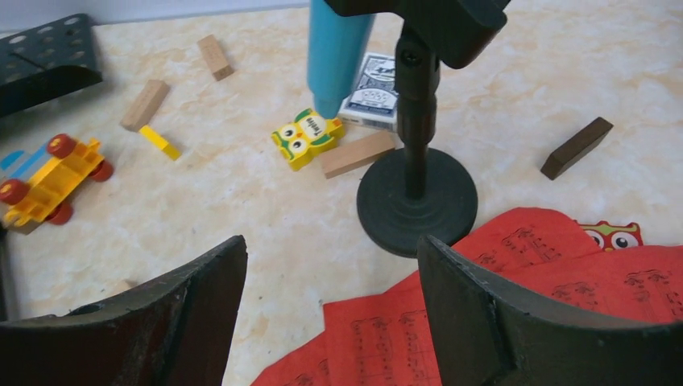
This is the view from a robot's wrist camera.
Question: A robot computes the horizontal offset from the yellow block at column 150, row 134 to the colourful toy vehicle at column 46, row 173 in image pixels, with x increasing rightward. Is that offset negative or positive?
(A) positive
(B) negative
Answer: (B)

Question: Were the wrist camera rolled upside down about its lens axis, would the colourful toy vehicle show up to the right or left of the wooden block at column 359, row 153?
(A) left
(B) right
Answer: (B)

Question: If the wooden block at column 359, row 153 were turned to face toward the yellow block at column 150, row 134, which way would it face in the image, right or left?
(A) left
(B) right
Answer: (A)

